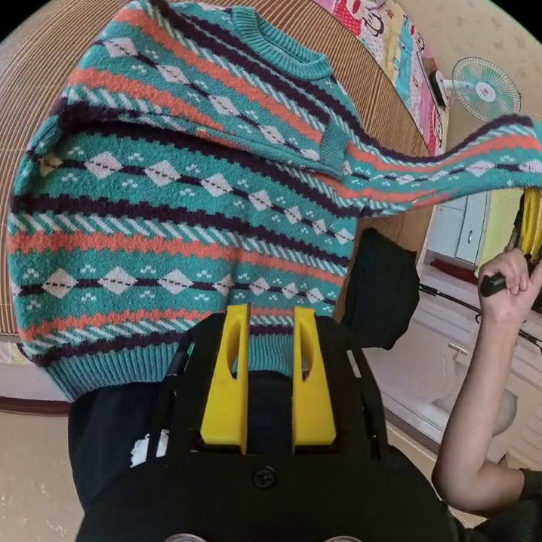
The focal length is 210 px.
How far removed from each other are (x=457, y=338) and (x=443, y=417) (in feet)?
2.851

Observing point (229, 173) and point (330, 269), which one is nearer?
point (229, 173)

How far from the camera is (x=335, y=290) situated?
0.464 m

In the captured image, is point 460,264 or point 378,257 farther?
point 460,264

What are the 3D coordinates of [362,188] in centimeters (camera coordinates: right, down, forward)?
(18.8, -17.9, 41.2)

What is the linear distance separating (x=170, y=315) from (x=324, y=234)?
1.027 feet

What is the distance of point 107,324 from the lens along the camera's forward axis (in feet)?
0.705

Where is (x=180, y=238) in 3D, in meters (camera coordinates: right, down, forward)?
(-0.114, -0.043, 0.257)

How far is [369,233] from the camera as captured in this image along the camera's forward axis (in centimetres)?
51.9

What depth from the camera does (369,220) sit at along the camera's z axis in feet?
1.763

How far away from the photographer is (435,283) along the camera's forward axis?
6.215ft

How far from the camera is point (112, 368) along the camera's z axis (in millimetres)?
225

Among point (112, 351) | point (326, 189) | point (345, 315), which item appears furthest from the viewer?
point (345, 315)

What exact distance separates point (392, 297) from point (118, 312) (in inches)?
25.10

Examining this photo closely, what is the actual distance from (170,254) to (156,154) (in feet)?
0.411

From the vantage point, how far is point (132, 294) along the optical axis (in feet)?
0.765

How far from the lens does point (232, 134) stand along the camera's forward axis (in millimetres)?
252

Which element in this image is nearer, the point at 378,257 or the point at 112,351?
the point at 112,351

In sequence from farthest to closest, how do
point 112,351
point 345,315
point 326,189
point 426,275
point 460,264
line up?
point 426,275
point 460,264
point 345,315
point 326,189
point 112,351

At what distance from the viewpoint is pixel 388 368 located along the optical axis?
2045mm

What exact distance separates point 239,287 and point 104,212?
211mm

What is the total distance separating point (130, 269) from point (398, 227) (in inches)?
29.31

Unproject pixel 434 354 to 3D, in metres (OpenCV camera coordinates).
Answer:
(1.749, 0.803, 1.730)
